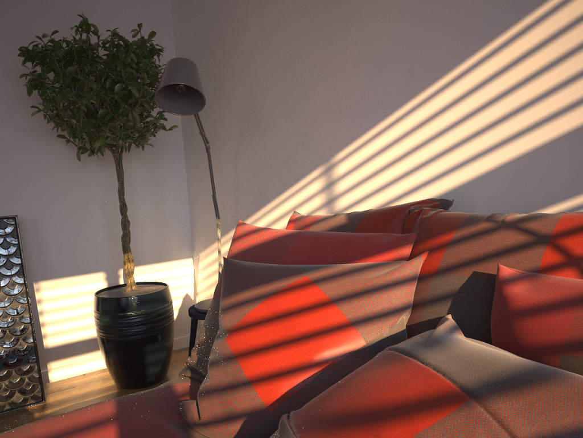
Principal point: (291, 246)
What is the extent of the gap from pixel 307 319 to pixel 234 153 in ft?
5.92

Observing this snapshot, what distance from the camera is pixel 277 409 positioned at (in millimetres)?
1134

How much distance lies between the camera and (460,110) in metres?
1.65

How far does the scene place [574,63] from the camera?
4.42ft

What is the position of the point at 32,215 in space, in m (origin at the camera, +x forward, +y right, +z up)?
(2.90, -1.49, 0.18)

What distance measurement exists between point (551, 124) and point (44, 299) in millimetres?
2764

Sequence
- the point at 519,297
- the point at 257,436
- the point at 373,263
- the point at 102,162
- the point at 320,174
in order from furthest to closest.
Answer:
the point at 102,162 > the point at 320,174 > the point at 373,263 > the point at 257,436 > the point at 519,297

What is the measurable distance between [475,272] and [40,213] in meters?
2.57

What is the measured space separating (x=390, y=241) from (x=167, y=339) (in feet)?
5.96

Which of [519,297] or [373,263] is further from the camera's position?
[373,263]

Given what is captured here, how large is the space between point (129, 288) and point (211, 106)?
1.17 meters

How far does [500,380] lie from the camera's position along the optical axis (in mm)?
722

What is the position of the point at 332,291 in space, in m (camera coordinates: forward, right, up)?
(1.29, 0.11, -0.11)

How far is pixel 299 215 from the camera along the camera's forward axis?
2141mm

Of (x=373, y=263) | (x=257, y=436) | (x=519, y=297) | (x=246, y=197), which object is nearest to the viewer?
(x=519, y=297)

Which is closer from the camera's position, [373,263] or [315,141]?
[373,263]

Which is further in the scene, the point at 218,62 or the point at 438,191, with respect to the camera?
the point at 218,62

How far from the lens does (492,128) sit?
5.14ft

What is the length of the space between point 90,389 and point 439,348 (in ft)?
8.29

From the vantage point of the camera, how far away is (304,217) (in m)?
2.06

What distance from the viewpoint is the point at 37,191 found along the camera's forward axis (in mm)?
2910

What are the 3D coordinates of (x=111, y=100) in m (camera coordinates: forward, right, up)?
(2.67, -0.95, 0.77)

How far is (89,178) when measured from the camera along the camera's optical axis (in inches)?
121
